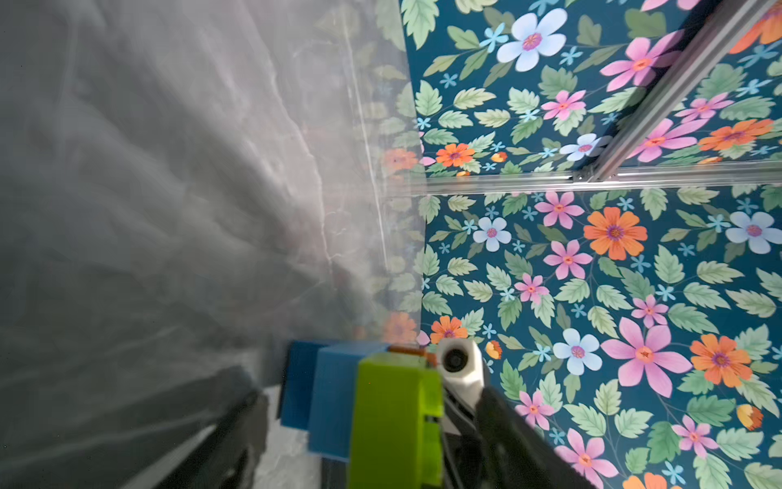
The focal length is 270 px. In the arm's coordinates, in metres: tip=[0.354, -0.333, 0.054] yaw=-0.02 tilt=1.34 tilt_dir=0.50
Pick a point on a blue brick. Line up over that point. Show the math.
Blue brick: at (334, 401)
Spot straight below the gripper: (300, 390)
Error right in the picture ≈ -0.007 m (measured parallel to the ground, though from here the point appears right of the landing spot)
Error up in the picture ≈ 0.002 m
Picture right, in the arm's axes = (cos(yaw), sin(yaw)) = (cos(-0.02), sin(-0.02)) = (1.000, -0.020)
Picture up, in the arm's axes = (-sin(yaw), cos(yaw)) = (0.020, 1.000)
Move = error right × picture right + error up × picture up = -0.007 × (1.000, -0.020) + 0.002 × (0.020, 1.000) = (-0.007, 0.002) m
Goal = tip + move = (0.354, -0.333) + (-0.007, 0.002) = (0.347, -0.331) m
Length of the move = √((-0.007)² + 0.002²) = 0.007 m
Lined up already (within 0.02 m)? 0.007 < 0.02, so yes
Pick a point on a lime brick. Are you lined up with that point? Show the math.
Lime brick: at (393, 419)
Spot straight below the gripper: (300, 390)
Error right in the picture ≈ -0.024 m (measured parallel to the ground, though from here the point appears right of the landing spot)
Error up in the picture ≈ 0.009 m (measured parallel to the ground, though from here the point appears below the landing spot)
Picture right, in the arm's axes = (cos(yaw), sin(yaw)) = (cos(-0.02), sin(-0.02)) = (1.000, -0.020)
Picture up, in the arm's axes = (-sin(yaw), cos(yaw)) = (0.020, 1.000)
Move = error right × picture right + error up × picture up = -0.024 × (1.000, -0.020) + 0.009 × (0.020, 1.000) = (-0.024, 0.009) m
Goal = tip + move = (0.354, -0.333) + (-0.024, 0.009) = (0.330, -0.324) m
Length of the move = √((-0.024)² + 0.009²) = 0.026 m
Lined up (within 0.02 m)? 0.026 ≥ 0.02, so no
